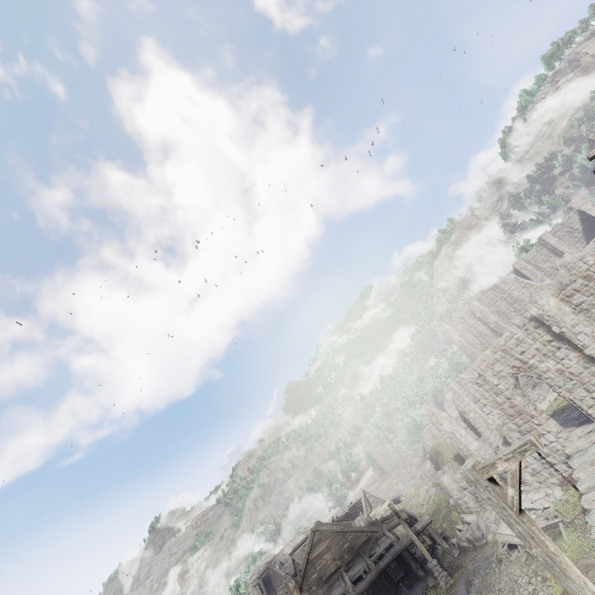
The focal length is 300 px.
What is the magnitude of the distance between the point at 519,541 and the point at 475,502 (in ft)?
21.2

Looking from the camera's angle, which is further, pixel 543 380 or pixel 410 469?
pixel 410 469

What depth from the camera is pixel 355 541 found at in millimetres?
22641

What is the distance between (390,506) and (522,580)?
7.40m

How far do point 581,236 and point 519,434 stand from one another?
104 feet

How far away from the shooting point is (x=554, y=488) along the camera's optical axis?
17.1 m

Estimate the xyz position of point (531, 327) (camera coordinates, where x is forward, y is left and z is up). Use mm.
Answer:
(17125, -13459, -1739)

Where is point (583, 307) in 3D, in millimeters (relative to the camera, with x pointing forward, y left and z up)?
(15367, -14767, -504)

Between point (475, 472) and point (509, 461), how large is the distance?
2.17 feet

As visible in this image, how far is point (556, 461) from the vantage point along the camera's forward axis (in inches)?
676

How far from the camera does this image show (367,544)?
2245 centimetres

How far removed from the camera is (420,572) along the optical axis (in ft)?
64.2

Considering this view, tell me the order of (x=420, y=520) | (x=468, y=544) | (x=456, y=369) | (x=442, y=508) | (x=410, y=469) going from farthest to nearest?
(x=456, y=369) → (x=410, y=469) → (x=442, y=508) → (x=420, y=520) → (x=468, y=544)

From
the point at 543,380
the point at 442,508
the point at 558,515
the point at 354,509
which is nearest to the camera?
the point at 558,515

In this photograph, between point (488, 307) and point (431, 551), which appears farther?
point (488, 307)

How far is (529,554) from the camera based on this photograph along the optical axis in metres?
14.4

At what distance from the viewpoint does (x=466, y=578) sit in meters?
16.8

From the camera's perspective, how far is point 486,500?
17.4ft

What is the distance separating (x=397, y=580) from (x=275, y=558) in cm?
3698

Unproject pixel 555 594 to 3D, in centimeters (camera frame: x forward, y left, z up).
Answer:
(1136, -985, -1134)

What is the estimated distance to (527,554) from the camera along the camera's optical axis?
563 inches

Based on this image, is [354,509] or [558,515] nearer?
[558,515]

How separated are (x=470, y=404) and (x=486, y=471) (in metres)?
29.2
